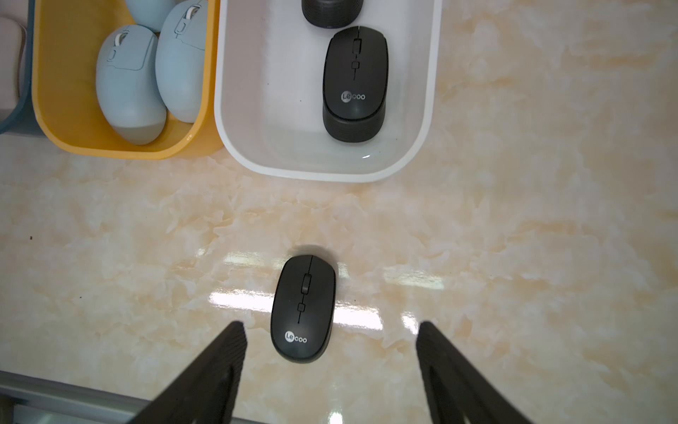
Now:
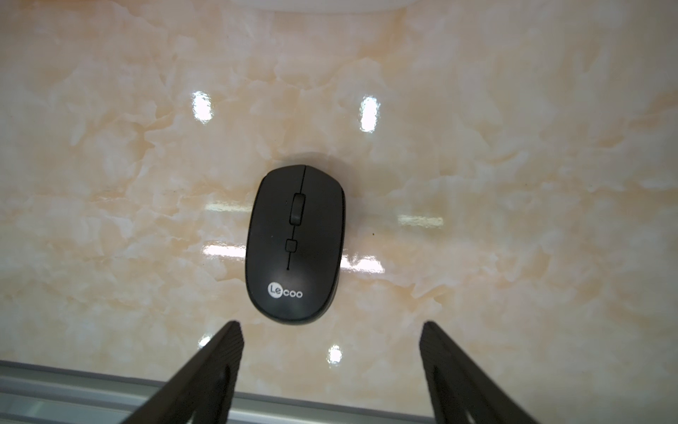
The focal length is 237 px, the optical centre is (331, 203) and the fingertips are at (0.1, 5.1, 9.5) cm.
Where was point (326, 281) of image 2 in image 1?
[322, 331]
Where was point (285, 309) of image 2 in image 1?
[294, 350]
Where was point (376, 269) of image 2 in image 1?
[357, 325]
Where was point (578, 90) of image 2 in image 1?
[474, 218]
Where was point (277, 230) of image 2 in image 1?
[293, 297]
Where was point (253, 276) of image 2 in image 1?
[275, 326]
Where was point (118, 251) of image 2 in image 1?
[182, 304]
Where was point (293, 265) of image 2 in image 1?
[302, 320]
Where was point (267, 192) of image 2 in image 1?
[288, 272]
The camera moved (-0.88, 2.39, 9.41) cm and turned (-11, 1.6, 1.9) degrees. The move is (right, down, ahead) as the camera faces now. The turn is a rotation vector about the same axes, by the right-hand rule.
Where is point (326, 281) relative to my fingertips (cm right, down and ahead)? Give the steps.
Match in image 1: (322, 331)
Lens distortion: small
With the camera's turn undone = (322, 331) rotated by (11, -1.6, -1.9) degrees = (320, 278)
Shift in x = 320 - 326 = -6 px, too small to triangulate
Depth by eye ≈ 13.5 cm
Right of the camera ≈ -0.3 cm
Down from the camera ≈ 4.1 cm
From the fingertips = (right, down, depth) - fingertips = (-0.3, 4.1, 13.5) - (0.1, 5.1, 9.5) = (-0.4, -1.0, 4.0) cm
Would the fingertips close on that exact spot? no
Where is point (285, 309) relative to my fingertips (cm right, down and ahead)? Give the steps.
Match in image 1: (294, 350)
Lens distortion: small, but non-square pixels can throw off triangulation
Depth by eye ≈ 13.9 cm
Right of the camera ≈ -2.7 cm
Down from the camera ≈ 5.8 cm
From the fingertips = (right, down, depth) - fingertips = (-2.7, 5.8, 13.9) - (0.1, 5.1, 9.5) = (-2.8, 0.7, 4.4) cm
Would the fingertips close on that exact spot? no
